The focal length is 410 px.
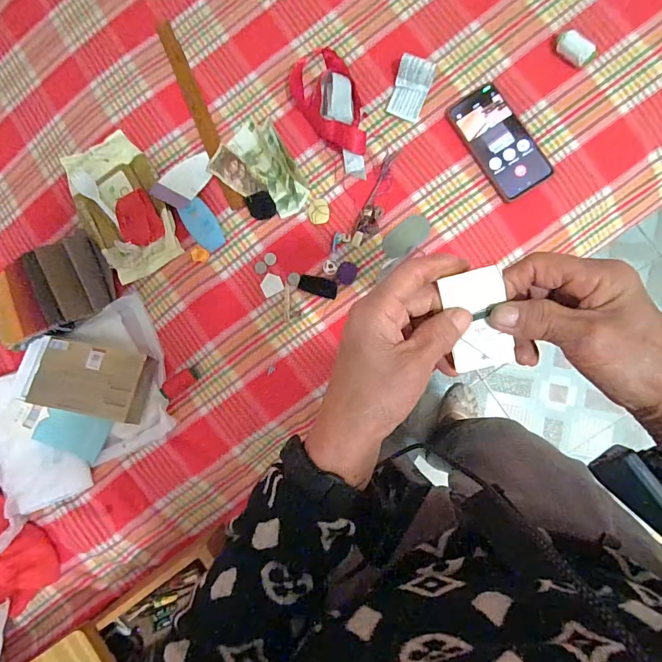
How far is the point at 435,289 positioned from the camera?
282 mm

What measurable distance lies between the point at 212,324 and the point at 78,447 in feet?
0.90

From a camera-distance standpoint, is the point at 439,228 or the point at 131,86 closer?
the point at 439,228

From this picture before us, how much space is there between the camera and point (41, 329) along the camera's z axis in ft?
2.01

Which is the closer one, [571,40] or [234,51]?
[571,40]

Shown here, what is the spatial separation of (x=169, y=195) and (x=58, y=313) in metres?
0.24

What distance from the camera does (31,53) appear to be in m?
0.69

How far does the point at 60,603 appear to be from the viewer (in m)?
0.62

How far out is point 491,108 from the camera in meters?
0.59

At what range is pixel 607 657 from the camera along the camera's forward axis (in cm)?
17.1

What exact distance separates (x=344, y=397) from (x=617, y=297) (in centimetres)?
17.4

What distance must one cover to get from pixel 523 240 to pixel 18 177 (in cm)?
82.8

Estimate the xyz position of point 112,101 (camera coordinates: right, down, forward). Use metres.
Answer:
(-0.352, -0.370, 0.662)

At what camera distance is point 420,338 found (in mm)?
264

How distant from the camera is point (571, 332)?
253mm

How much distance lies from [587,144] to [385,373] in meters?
0.55

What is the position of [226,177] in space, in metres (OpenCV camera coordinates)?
(-0.159, -0.234, 0.627)

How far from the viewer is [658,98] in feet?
1.87

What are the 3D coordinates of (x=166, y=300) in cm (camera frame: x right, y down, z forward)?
(-25.5, -4.8, 63.6)

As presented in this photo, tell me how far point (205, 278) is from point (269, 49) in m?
0.37
